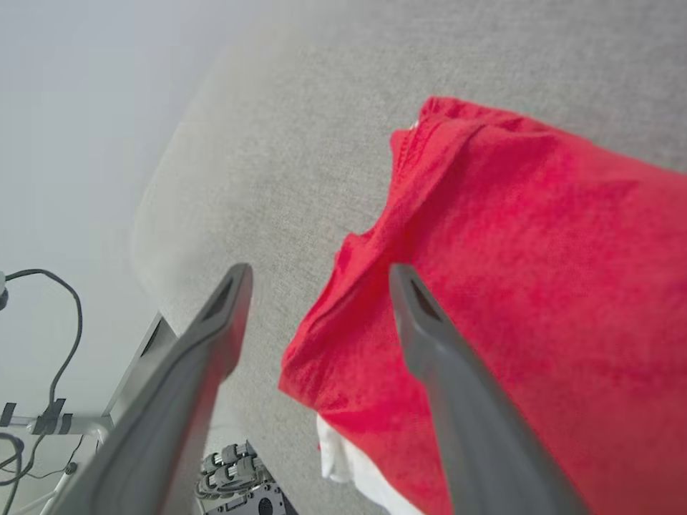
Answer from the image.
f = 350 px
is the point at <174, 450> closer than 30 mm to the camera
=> No
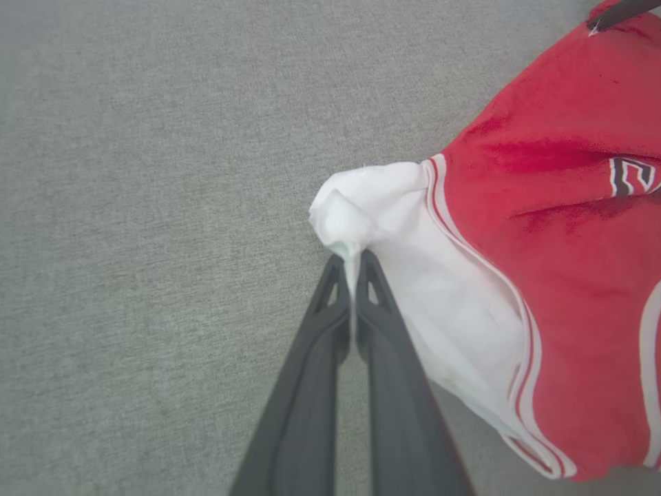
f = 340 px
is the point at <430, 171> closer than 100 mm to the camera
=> No
